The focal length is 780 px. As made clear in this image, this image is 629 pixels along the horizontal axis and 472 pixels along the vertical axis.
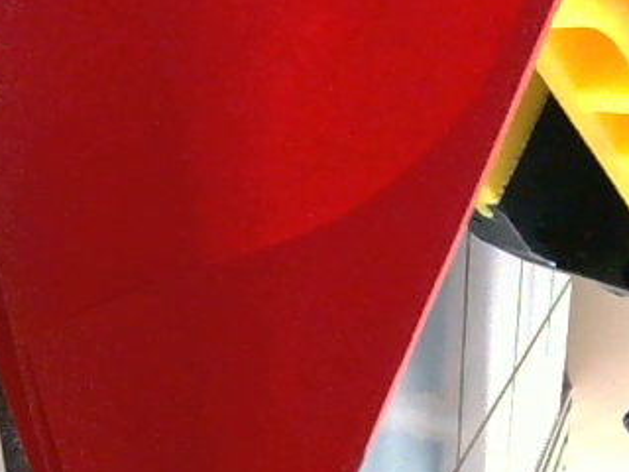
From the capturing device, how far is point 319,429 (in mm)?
80

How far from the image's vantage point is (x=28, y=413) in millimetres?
84

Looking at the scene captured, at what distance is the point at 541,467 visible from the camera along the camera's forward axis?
0.509 meters

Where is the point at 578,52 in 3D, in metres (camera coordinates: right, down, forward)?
(0.031, -0.022, 0.096)

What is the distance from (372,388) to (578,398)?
600 millimetres

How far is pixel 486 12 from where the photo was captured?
0.070 m

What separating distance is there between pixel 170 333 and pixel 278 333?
0.47 inches

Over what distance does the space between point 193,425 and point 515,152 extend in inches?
3.43

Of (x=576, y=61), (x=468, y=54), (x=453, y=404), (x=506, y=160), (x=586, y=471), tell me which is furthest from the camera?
(x=586, y=471)

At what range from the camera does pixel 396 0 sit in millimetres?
72

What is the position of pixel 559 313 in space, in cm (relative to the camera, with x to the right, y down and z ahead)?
(15.5, 5.0, 49.6)

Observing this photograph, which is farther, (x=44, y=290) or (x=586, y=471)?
(x=586, y=471)

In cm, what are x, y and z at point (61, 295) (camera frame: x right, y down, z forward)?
(-2.7, 0.6, 8.0)

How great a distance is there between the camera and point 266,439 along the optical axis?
82 millimetres

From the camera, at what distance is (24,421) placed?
8.5cm

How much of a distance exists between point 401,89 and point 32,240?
0.040m

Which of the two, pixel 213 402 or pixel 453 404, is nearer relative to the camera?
pixel 213 402

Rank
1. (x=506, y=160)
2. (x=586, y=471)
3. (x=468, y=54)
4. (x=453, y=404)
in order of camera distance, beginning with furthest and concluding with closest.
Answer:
(x=586, y=471)
(x=453, y=404)
(x=506, y=160)
(x=468, y=54)

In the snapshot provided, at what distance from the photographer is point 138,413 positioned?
0.084 m

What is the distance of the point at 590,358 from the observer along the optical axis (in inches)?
24.36

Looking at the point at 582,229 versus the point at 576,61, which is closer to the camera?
the point at 576,61

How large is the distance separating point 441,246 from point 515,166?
0.258 feet
